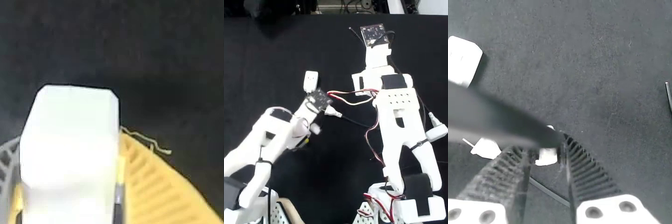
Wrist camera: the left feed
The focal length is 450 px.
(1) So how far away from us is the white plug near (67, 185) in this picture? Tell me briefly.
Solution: Roughly 106 millimetres from the viewpoint.
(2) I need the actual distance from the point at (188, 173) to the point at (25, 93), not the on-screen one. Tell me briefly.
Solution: Around 53 millimetres, point to point.
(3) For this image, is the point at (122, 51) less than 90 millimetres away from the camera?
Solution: No
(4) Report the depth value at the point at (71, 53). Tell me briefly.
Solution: Around 123 millimetres.
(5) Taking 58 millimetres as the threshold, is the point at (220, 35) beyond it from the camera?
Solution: Yes
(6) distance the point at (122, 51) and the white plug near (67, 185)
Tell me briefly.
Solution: That's roughly 41 millimetres.
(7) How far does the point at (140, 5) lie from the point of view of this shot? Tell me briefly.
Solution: Close to 119 millimetres.
